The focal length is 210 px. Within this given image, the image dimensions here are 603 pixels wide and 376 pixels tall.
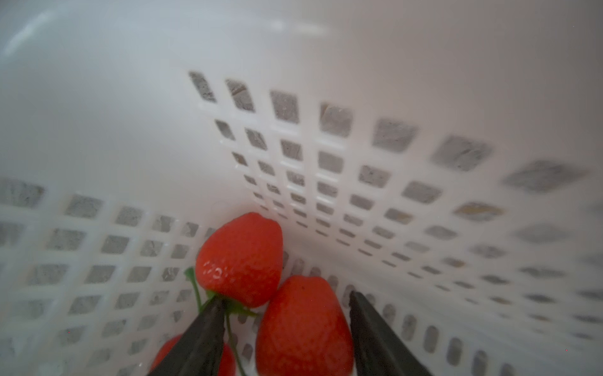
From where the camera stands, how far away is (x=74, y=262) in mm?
68

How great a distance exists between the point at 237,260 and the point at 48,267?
58 millimetres

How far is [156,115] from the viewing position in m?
0.06

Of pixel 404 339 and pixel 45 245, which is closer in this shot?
pixel 45 245

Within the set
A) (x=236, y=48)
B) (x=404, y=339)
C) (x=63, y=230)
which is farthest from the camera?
(x=404, y=339)

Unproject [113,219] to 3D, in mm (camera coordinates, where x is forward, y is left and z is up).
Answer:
(72, 67, -11)

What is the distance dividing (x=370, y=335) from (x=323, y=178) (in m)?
0.05

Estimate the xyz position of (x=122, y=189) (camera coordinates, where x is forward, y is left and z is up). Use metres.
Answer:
(0.069, 0.061, -0.001)

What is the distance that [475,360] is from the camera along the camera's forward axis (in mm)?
100

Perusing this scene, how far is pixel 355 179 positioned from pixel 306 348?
0.06 m

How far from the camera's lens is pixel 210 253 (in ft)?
0.27

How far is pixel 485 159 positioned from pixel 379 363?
0.07 m

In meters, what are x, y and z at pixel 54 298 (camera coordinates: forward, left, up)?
(0.067, 0.083, -0.035)

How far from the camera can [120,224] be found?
74mm

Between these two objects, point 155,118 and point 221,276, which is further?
point 221,276

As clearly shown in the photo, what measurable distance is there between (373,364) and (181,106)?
0.328ft

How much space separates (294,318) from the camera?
8.1 cm

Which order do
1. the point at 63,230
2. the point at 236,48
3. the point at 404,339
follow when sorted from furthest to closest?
the point at 404,339
the point at 63,230
the point at 236,48

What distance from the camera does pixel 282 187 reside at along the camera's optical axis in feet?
0.28

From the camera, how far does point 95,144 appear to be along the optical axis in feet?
0.19

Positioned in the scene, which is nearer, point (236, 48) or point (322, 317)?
point (236, 48)

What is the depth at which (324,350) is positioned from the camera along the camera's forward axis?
0.07 meters
